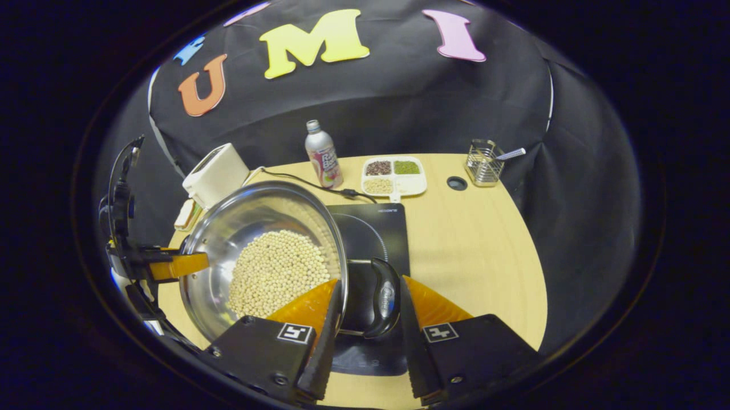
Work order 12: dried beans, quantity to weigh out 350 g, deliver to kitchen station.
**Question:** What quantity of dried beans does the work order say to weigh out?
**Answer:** 350 g

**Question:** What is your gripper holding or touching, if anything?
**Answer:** It seems to be around a black pan handle.

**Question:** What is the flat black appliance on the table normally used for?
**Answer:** It is used for heating pots and pans to cook food.

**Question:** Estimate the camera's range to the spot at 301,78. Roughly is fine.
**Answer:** approx. 41 cm

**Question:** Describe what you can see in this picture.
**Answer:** A fisheye view shows a gripper at a light wooden table with a metal bowl of pale round beans, a black cooktop, a bottle, a divided tray and a clear container, with colourful letters on a black backdrop behind.

